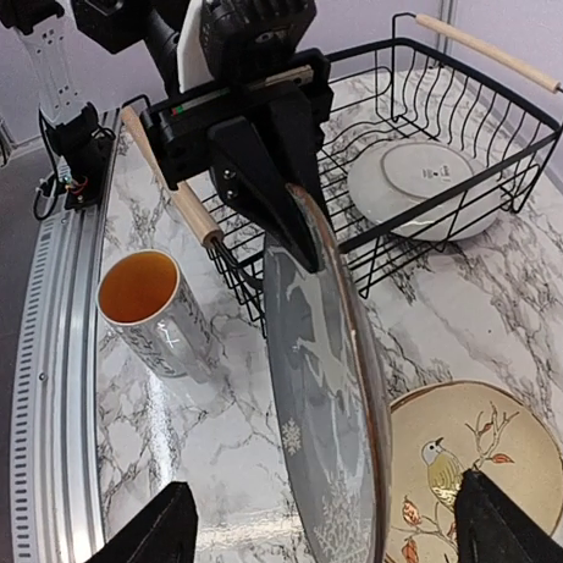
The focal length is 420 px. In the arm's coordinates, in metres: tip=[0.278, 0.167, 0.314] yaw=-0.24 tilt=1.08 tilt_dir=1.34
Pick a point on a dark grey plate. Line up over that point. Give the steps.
Dark grey plate: at (325, 366)
Going straight down, the gripper lands at: (327, 529)
Gap right in the image ≈ 0.000 m
Gap up in the image ≈ 0.079 m
Image right, in the arm's axes = (cos(yaw), sin(yaw)) = (cos(-0.24), sin(-0.24)) = (0.971, -0.238)
Image up, in the arm's axes = (-sin(yaw), cos(yaw)) = (0.238, 0.971)
Move = gap right × image right + gap up × image up = 0.000 × (0.971, -0.238) + 0.079 × (0.238, 0.971) = (0.019, 0.077) m
New position = tip + move = (0.278, 0.167) + (0.019, 0.077) = (0.297, 0.244) m
Length of the move = √(0.019² + 0.077²) = 0.079 m
Already lined up (within 0.02 m)? 0.079 ≥ 0.02, so no
